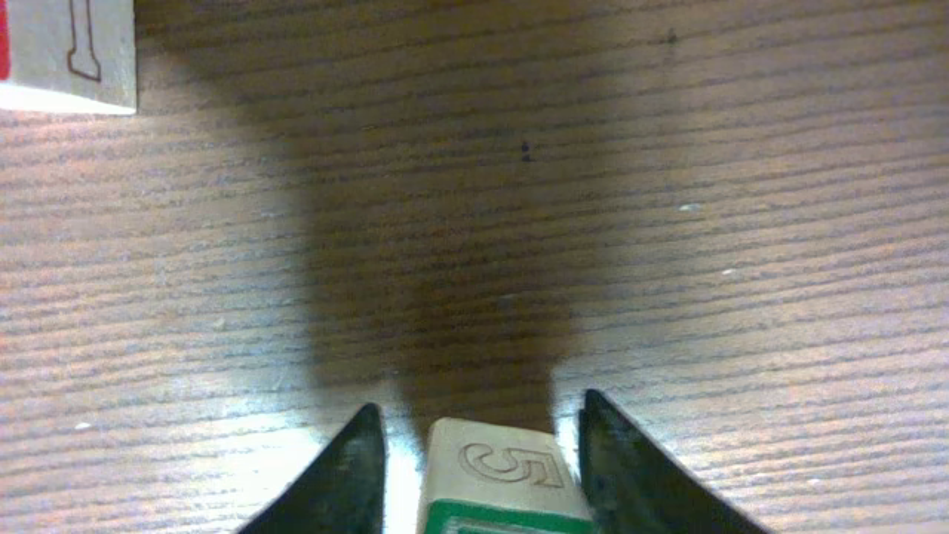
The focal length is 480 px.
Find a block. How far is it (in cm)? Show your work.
Location: (501, 490)
Opposite edges: (426, 476), (570, 476)
Span in pixels = 570 - 426 = 144 px
Actual span: about 2.6 cm
Depth = focal length * actual span / span in pixels = 480 * 2.6 / 144 = 8.7 cm
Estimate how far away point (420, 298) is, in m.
0.108
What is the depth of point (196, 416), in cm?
11.1
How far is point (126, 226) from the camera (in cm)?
10.4
